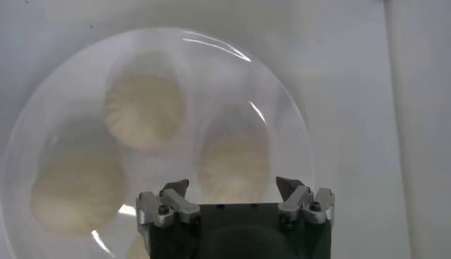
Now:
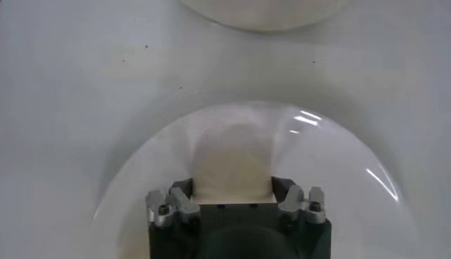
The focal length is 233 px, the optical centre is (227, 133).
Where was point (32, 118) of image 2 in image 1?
out of view
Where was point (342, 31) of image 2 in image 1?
out of view
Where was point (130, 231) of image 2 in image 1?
[53, 157]
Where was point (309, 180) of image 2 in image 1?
[221, 99]
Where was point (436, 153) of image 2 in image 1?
[330, 71]
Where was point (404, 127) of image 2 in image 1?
[303, 50]
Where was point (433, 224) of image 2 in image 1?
[330, 129]
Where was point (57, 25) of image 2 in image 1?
out of view
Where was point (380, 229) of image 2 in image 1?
[285, 135]
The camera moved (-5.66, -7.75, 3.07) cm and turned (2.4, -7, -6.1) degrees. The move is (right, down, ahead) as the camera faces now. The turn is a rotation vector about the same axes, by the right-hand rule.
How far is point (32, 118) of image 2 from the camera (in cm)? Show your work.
Same point in image 1: out of view, so can't triangulate
Depth ≈ 24.1 cm
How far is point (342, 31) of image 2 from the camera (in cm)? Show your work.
Same point in image 1: out of view, so can't triangulate
Depth ≈ 27.3 cm
